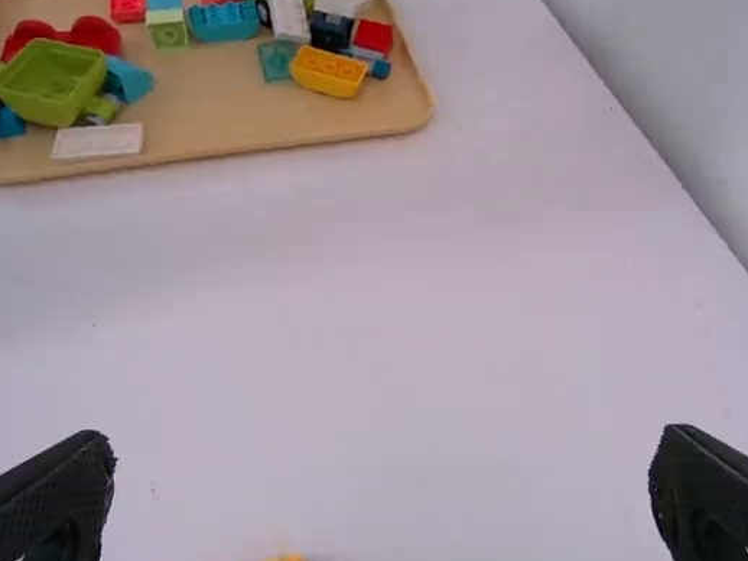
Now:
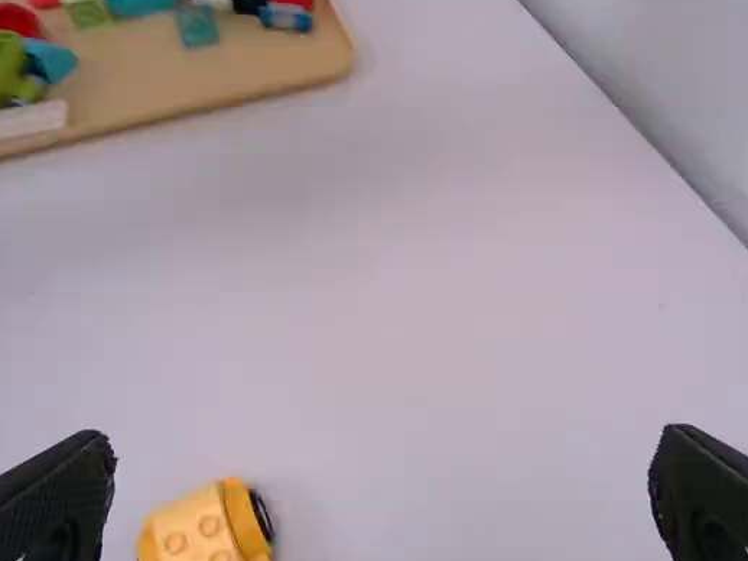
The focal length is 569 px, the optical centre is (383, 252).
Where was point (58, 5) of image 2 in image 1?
[140, 21]
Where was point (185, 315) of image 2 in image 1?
[249, 368]
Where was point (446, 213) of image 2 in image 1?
[518, 288]
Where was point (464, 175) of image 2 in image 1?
[536, 249]
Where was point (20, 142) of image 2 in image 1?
[95, 163]
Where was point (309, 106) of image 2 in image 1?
[384, 157]
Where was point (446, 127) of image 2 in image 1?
[521, 196]
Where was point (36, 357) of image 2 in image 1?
[96, 395]
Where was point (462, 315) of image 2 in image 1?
[530, 401]
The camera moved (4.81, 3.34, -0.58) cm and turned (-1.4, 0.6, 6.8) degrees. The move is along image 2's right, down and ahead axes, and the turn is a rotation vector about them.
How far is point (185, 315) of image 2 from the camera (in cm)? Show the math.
Same point in image 1: (249, 368)
Lens distortion: small
With the camera's turn undone = (249, 368) rotated by (1.4, -0.6, -6.8) degrees = (257, 369)
Shift in x = 257 - 185 = 72 px
Pixels from centre = 257 - 383 = -126 px
Depth = (focal length * move right - pixels from centre * move ahead) / shift = (569 * 4.81 - (-126) * (-0.58)) / 72 = (2736.89 - 73.08) / 72 = 2663.81 / 72 = 37.0 cm
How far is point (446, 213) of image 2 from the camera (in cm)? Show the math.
Same point in image 1: (518, 288)
Lens distortion: small
With the camera's turn undone = (518, 288) rotated by (1.4, -0.6, -6.8) degrees = (514, 258)
Shift in x = 514 - 446 = 68 px
Pixels from centre = 514 - 383 = 131 px
Depth = (focal length * move right - pixels from centre * move ahead) / shift = (569 * 4.81 - 131 * (-0.58)) / 68 = (2736.89 - (-75.98)) / 68 = 2812.87 / 68 = 41.4 cm
